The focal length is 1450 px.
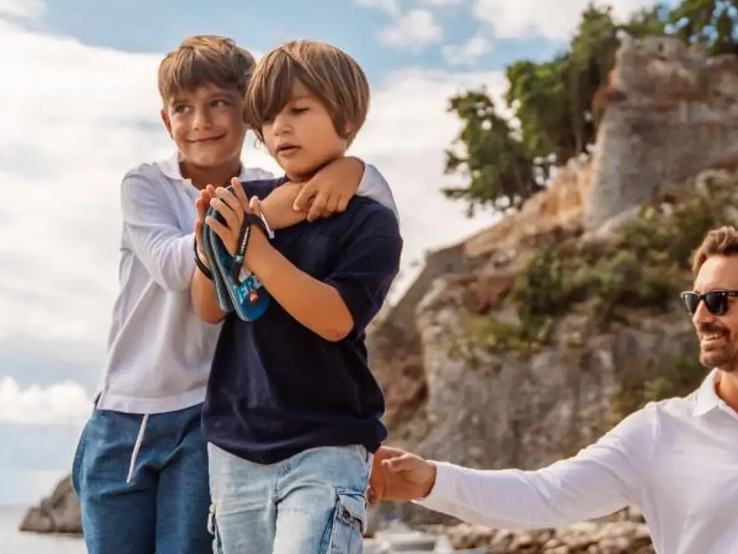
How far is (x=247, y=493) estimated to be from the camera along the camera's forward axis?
318 centimetres

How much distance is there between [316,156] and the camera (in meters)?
3.20

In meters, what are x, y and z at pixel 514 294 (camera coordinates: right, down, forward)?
(6.21, 0.74, 61.34)

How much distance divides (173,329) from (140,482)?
379 mm

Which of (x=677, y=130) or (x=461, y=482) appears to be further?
(x=677, y=130)

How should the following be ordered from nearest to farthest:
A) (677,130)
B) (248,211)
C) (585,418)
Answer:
(248,211), (585,418), (677,130)

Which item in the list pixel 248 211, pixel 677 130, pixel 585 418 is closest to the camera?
pixel 248 211

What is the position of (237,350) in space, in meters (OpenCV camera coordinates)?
(-0.29, 0.16, 3.27)

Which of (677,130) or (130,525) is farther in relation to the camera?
(677,130)

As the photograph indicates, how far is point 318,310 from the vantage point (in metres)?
3.03

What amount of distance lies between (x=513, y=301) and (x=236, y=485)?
5865 cm

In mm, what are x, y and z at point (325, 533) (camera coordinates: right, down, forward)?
(-88, 530, 3019)

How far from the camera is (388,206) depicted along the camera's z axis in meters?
3.28

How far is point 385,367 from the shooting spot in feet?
219

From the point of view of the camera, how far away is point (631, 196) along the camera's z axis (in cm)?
6769

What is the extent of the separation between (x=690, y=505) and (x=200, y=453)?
3.88ft

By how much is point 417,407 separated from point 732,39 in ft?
85.4

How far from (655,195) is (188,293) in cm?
6555

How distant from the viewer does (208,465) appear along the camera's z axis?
3.37 m

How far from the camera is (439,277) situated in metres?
72.0

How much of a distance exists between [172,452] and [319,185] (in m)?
0.83

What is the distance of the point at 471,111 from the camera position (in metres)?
77.7

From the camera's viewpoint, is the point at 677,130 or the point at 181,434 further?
the point at 677,130
